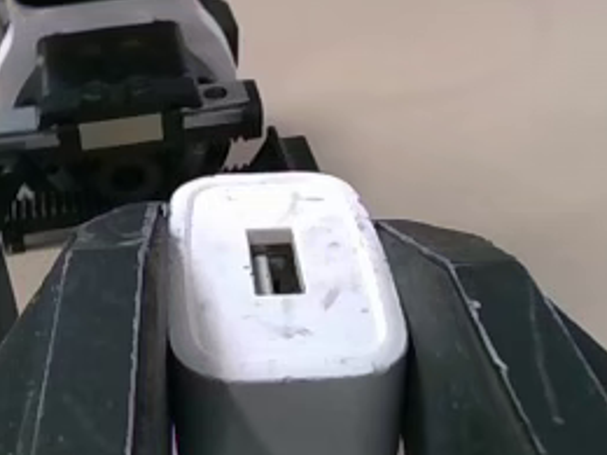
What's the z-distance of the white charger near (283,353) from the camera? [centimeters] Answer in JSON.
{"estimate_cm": 8.2}
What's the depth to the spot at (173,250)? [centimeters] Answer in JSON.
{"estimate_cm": 9.3}
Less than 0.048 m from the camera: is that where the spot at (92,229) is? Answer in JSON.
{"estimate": false}
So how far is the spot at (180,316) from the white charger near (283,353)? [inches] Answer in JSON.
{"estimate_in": 0.4}
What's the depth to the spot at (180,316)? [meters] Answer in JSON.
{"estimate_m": 0.086}
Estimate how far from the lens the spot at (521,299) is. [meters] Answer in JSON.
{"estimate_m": 0.076}
